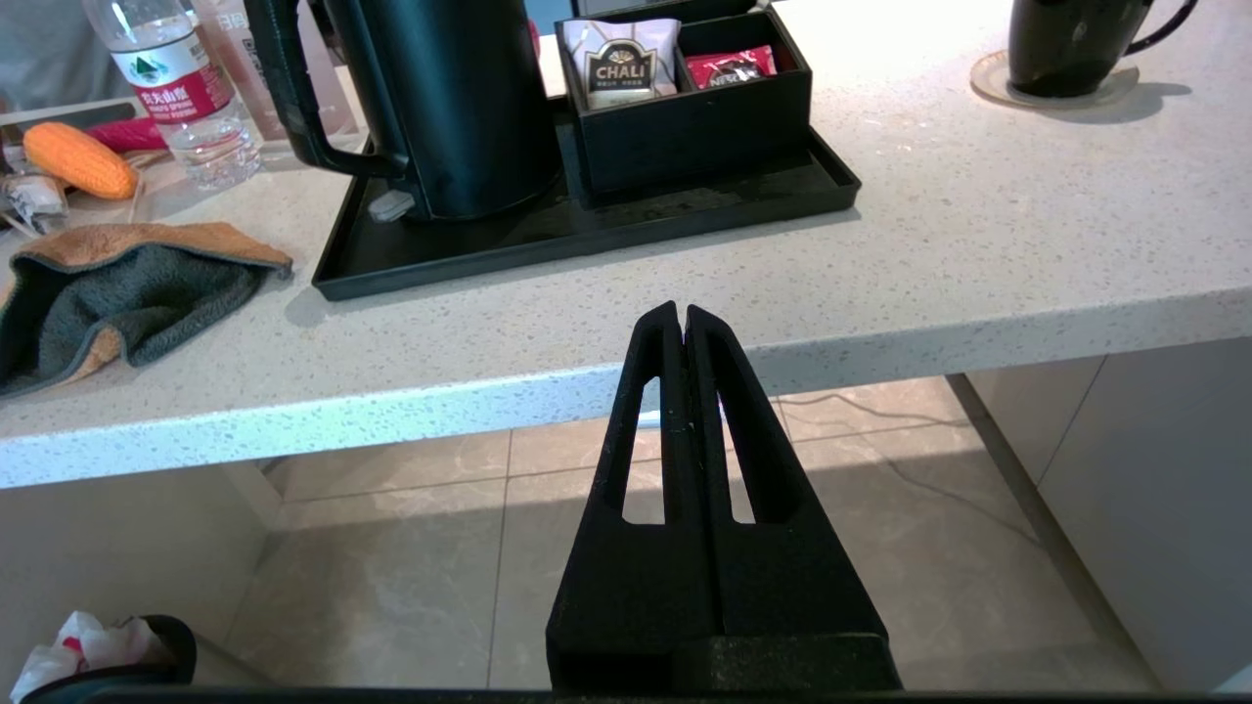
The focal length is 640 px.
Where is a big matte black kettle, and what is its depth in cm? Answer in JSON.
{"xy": [436, 52], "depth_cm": 39.9}
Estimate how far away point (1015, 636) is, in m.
1.04
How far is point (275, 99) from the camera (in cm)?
37.3
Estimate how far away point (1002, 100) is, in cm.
51.3
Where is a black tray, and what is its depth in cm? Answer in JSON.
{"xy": [384, 257], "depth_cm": 45.0}
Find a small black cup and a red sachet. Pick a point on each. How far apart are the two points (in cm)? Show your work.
Small black cup: pixel (1071, 35), depth ≈ 47.1 cm
Red sachet: pixel (749, 66), depth ≈ 49.1 cm
Offset in the image plane ≈ 23.9 cm
Depth offset = 49.1 − 47.1 = 2.0 cm
Distance = √(offset in the image plane² + depth offset²) = √(23.9² + 2.0²) = 24.0 cm
